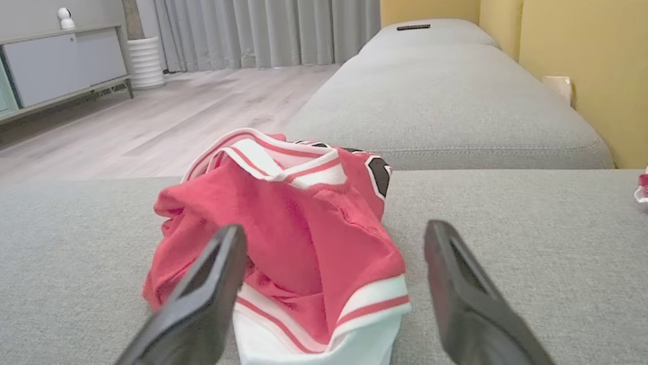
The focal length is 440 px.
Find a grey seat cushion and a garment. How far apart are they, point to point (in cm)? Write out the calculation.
Grey seat cushion: pixel (438, 105), depth ≈ 77.1 cm
Garment: pixel (322, 298), depth ≈ 23.3 cm
Gap in the image plane ≈ 29.2 cm
Depth gap = 77.1 - 23.3 = 53.8 cm
Total distance = √(gap in the image plane² + depth gap²) = √(29.2² + 53.8²) = 61.2 cm
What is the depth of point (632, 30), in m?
0.649
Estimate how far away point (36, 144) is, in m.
2.230
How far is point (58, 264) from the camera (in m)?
0.356
